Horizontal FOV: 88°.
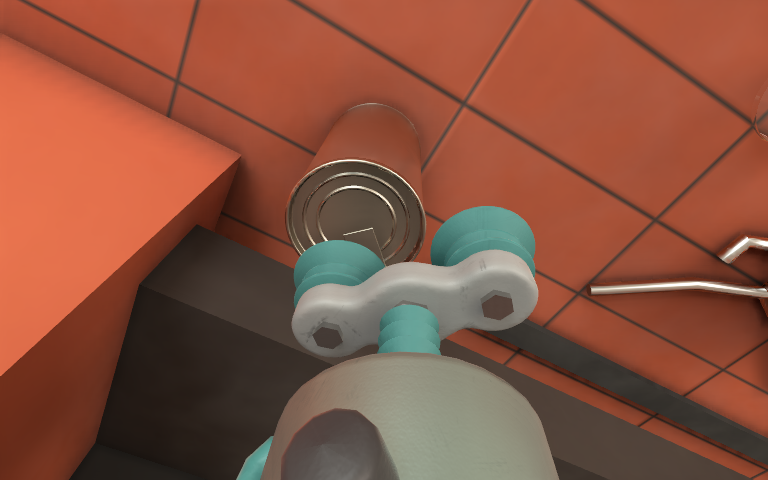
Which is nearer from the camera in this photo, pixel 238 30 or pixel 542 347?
pixel 238 30

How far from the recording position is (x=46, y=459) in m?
0.183

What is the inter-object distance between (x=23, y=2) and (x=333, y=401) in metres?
0.307

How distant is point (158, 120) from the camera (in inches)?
9.92

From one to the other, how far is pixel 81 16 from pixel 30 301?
19.1 cm

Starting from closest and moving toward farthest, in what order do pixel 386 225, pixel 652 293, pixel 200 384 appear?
1. pixel 386 225
2. pixel 200 384
3. pixel 652 293

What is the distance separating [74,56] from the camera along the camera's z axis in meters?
0.244

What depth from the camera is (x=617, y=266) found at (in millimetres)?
299

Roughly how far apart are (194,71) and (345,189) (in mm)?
150

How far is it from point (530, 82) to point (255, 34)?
16.3cm

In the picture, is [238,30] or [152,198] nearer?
[152,198]

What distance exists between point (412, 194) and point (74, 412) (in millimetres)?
189

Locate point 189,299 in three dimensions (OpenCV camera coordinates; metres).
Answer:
(-0.096, 0.029, 0.198)

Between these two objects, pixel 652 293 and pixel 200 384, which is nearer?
pixel 200 384

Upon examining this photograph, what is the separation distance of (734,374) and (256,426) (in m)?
0.396

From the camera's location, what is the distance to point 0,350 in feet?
0.380

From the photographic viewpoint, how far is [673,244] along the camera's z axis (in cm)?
28.7

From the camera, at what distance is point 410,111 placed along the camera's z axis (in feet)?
0.820

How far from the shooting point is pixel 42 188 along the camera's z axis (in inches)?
6.58

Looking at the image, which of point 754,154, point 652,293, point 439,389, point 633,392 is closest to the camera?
point 439,389

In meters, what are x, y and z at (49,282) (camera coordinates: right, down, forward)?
(-0.115, 0.015, 0.138)

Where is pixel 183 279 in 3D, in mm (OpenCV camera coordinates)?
(-103, 20, 206)

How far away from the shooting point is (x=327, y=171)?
16.6cm
